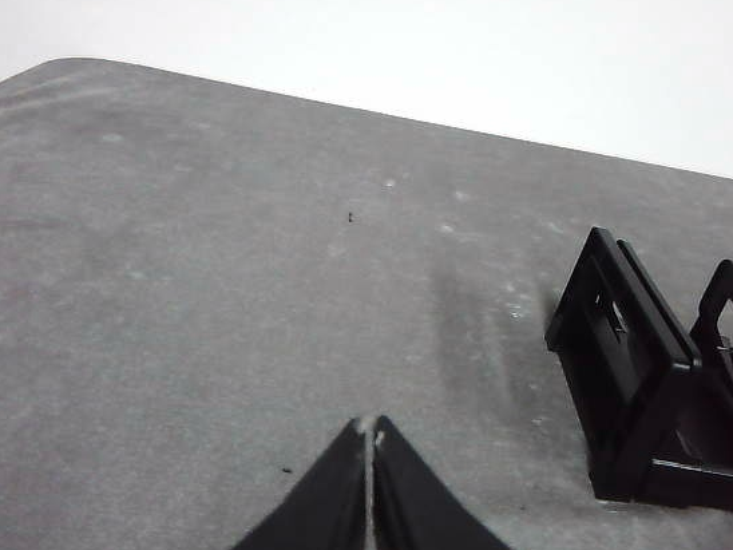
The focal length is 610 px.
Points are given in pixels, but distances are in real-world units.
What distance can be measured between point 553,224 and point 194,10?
44.1 centimetres

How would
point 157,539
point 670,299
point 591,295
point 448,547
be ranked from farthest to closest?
point 670,299 > point 591,295 > point 157,539 > point 448,547

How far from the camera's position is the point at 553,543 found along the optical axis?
0.807ft

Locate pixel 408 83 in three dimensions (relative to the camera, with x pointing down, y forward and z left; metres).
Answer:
(-0.213, 0.683, -0.047)

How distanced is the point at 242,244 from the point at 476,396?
188 mm

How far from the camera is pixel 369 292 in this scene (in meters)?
0.383

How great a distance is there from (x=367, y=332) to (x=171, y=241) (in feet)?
0.477

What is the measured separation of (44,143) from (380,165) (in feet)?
0.917

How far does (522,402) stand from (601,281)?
75mm

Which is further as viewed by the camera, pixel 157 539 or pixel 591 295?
pixel 591 295

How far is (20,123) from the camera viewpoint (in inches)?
20.13

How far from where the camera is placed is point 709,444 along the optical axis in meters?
0.311

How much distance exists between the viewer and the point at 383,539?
4.03 inches

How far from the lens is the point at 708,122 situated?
67.8cm

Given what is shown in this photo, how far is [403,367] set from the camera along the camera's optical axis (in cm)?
32.7

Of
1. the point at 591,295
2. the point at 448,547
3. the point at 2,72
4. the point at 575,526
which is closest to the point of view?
the point at 448,547

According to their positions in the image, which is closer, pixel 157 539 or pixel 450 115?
pixel 157 539

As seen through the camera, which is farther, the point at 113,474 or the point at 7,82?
the point at 7,82

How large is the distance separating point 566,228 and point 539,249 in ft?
0.193

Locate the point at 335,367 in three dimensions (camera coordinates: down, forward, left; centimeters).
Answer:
(4.9, 31.8, 1.7)

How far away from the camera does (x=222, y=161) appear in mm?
515

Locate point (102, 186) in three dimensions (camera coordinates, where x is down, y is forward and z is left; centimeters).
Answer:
(-6.4, 44.3, 19.1)

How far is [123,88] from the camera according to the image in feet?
2.050
